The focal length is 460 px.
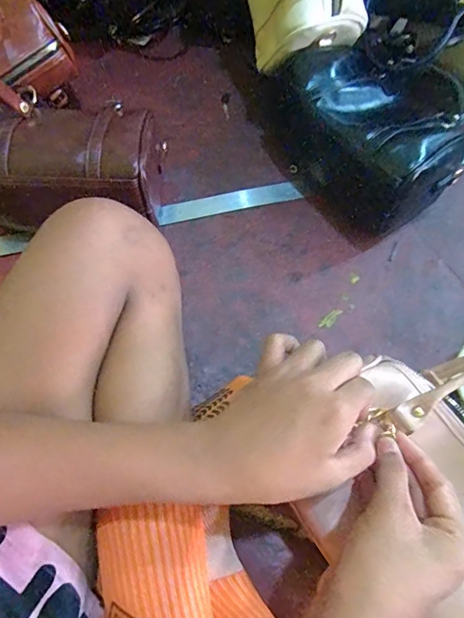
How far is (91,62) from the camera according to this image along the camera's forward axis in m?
0.739

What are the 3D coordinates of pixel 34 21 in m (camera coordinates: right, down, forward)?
(-0.246, -0.358, 0.556)

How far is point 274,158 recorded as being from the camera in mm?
675

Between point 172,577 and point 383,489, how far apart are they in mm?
172

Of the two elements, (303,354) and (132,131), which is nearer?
(303,354)

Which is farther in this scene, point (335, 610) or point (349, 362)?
point (349, 362)

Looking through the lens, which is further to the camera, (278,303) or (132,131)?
(278,303)

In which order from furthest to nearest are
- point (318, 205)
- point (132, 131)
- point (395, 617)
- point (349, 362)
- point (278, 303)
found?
1. point (318, 205)
2. point (278, 303)
3. point (132, 131)
4. point (349, 362)
5. point (395, 617)

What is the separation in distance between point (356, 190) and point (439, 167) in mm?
98

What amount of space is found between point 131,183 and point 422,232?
37.7 cm

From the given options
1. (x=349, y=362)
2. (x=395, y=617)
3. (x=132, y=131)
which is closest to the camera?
(x=395, y=617)

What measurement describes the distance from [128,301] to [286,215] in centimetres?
31.6

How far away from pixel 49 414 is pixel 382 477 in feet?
0.791

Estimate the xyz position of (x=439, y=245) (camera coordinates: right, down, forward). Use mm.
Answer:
(267, -82, 603)

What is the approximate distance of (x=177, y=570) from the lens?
353 millimetres

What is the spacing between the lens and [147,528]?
1.154 ft

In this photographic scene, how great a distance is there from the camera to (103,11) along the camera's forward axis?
0.699 metres

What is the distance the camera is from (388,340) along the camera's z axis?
1.807ft

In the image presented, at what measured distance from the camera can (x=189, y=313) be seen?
55.2cm

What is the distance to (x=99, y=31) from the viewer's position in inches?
28.37

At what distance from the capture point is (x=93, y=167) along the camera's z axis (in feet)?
1.572

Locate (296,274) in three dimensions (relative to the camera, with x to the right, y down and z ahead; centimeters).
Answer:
(8.0, -4.4, 57.7)

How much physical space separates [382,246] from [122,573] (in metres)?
0.464
